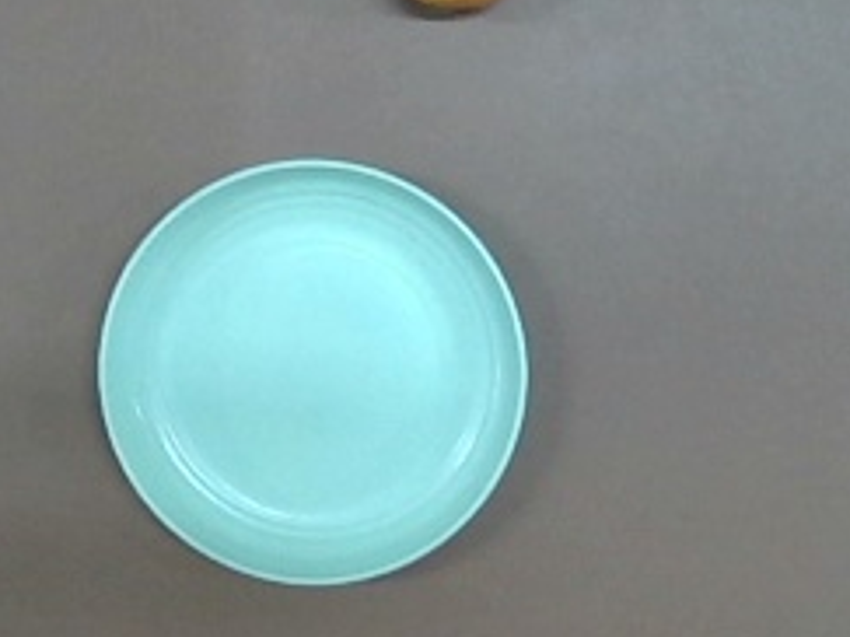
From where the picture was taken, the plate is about 0.638 meters away.
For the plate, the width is 0.200 meters.
